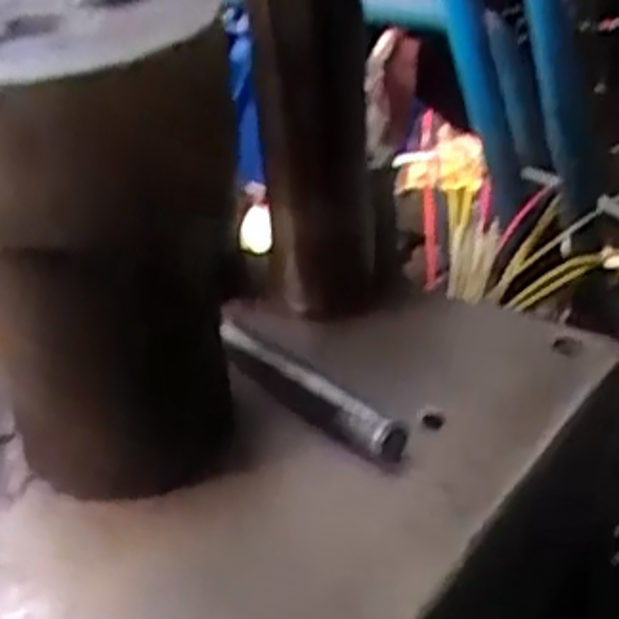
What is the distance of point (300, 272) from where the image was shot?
65.6 centimetres

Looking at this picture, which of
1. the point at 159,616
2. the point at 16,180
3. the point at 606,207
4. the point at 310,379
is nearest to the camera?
the point at 16,180

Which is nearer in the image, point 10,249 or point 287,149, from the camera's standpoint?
point 10,249

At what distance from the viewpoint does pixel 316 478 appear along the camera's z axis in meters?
0.550

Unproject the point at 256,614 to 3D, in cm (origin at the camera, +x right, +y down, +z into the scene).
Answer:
(-2.3, 13.2, 46.9)

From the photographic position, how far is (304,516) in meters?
0.522

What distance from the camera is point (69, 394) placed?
1.660 ft

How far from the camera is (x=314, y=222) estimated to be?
0.644 m

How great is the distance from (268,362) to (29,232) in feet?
0.647

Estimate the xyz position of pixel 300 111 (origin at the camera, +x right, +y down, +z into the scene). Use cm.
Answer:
(-0.5, -10.7, 61.2)

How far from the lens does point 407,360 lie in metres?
0.606

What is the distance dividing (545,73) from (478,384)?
3.077ft

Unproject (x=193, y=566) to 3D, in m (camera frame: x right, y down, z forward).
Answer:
(-0.052, 0.116, 0.493)

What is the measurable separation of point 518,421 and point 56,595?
9.71 inches

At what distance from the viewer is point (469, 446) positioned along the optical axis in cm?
54.9

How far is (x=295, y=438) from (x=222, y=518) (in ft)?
0.248

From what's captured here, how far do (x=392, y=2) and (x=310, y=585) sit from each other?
1.596ft

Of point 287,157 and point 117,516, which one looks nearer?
point 117,516

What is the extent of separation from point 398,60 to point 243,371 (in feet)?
1.494

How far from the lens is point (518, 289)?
2.570 ft

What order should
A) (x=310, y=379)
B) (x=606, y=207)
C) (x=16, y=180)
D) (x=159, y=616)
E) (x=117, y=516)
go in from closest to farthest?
(x=16, y=180) → (x=159, y=616) → (x=117, y=516) → (x=310, y=379) → (x=606, y=207)

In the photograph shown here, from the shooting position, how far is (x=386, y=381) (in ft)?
1.924

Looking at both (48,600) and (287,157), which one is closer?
(48,600)
